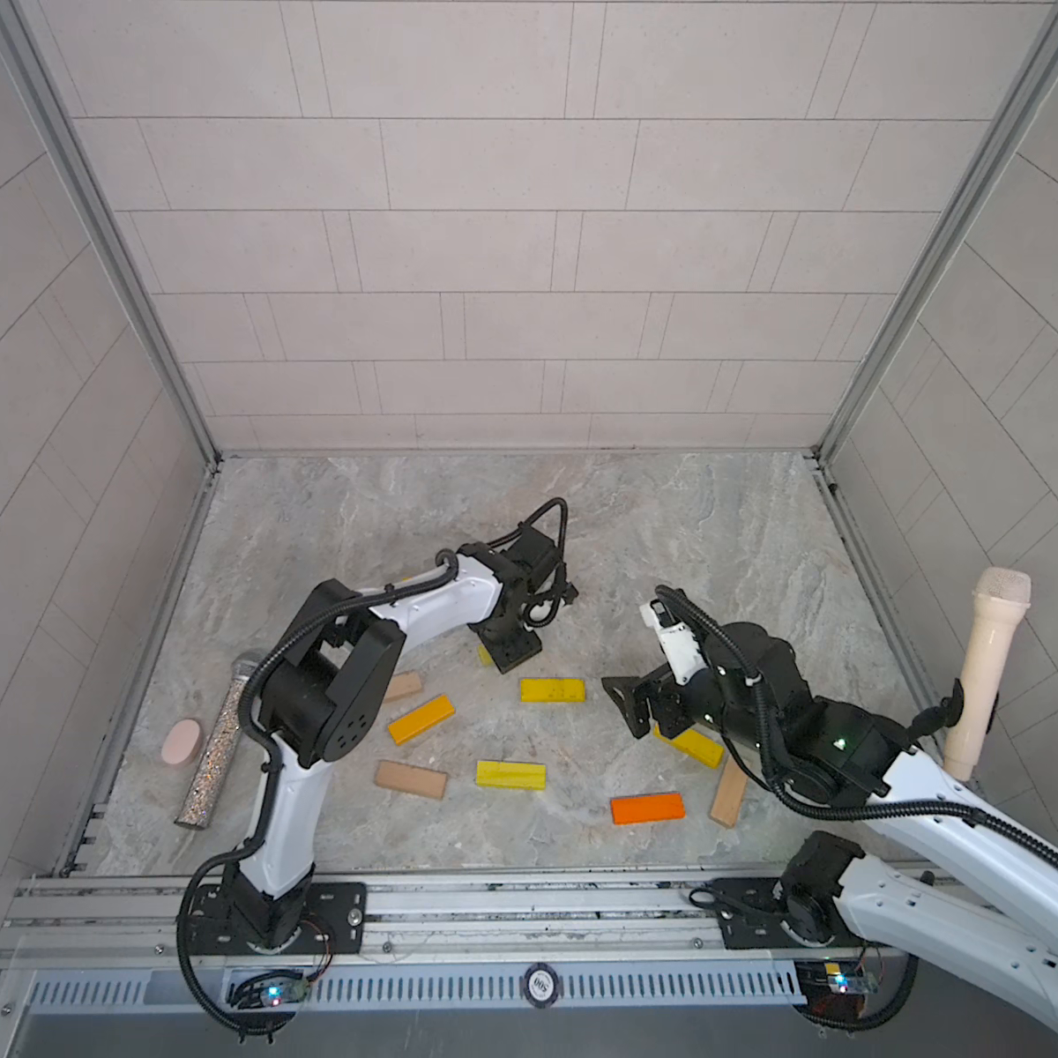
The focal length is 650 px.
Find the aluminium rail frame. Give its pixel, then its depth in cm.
(413, 919), 75.1 cm
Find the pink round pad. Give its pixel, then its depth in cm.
(181, 743), 85.9 cm
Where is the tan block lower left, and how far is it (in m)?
(412, 780), 0.841 m
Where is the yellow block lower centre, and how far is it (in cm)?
(506, 776), 84.7 cm
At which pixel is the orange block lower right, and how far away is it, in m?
(666, 806), 0.839 m
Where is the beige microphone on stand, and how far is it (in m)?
(1001, 597), 0.661 m
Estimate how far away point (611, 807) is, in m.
0.83
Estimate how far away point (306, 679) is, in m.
0.54
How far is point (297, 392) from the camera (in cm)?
115.8
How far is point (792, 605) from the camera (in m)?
1.02
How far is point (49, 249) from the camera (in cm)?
83.9
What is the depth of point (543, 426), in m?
1.22
